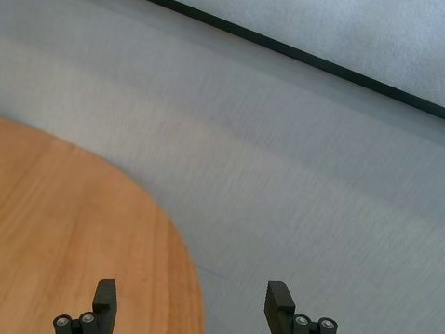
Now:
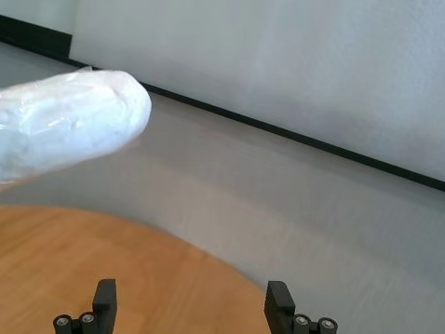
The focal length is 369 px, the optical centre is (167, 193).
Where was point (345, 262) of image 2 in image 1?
[214, 144]
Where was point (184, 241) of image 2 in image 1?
[48, 133]
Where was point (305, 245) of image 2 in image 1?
[175, 128]
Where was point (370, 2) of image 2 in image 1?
out of view
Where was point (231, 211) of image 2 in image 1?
[96, 95]
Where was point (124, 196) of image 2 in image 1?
out of view
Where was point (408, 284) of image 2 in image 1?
[269, 161]
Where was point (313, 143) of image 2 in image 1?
[179, 8]
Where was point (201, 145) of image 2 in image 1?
[56, 14]
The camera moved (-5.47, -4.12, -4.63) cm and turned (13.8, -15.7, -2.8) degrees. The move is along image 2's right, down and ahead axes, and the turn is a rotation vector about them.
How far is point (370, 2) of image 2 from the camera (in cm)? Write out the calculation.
Match in image 1: out of view, so can't triangulate
Estimated depth ≈ 46.2 cm
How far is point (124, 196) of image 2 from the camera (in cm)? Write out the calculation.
Match in image 1: out of view, so can't triangulate
Estimated depth ≈ 73.8 cm
